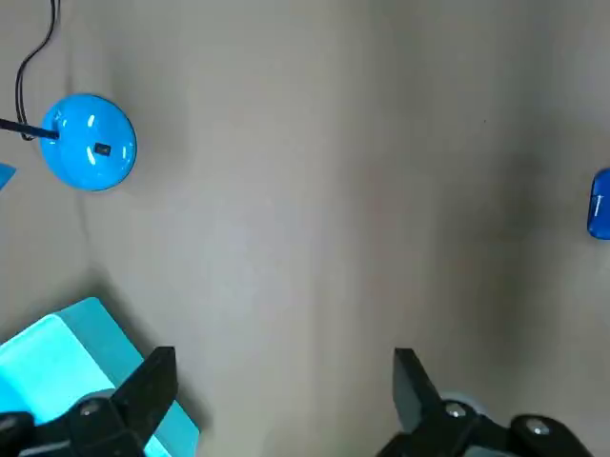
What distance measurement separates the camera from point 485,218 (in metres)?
0.577

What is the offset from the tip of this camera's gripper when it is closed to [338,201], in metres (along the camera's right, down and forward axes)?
(0.058, -0.101, 0.417)

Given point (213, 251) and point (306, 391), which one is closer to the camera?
point (213, 251)

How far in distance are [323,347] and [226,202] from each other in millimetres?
286

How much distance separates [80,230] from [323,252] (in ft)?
1.273

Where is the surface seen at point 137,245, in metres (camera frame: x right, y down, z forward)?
(-0.269, 0.018, 0.587)

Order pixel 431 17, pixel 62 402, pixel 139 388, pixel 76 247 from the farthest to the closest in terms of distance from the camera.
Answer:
pixel 62 402 → pixel 76 247 → pixel 431 17 → pixel 139 388

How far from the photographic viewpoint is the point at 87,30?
1.742 ft

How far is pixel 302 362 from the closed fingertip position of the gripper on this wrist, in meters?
0.495

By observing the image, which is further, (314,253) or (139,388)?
(314,253)

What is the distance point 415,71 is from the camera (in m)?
0.539

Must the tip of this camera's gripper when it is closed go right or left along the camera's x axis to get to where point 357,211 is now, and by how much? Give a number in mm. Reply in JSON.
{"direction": "right", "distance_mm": 88}

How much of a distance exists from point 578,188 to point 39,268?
0.863 metres

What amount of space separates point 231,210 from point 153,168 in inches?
5.26

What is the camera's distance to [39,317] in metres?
0.609

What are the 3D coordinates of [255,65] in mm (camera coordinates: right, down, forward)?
(-74, -247, 538)

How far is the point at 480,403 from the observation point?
0.634m

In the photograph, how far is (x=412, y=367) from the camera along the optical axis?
122mm

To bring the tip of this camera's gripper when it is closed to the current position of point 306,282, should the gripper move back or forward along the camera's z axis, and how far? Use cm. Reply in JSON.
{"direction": "forward", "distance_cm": 44.1}

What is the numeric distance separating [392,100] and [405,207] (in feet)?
0.528

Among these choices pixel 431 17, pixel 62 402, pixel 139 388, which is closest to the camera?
pixel 139 388

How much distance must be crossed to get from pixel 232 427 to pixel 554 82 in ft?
2.494

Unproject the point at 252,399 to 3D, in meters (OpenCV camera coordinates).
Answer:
(-0.094, 0.286, 0.635)

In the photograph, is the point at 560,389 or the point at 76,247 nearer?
the point at 76,247

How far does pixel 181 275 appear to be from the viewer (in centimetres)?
59.6

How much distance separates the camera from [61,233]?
1.917 ft

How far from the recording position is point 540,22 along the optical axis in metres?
0.526
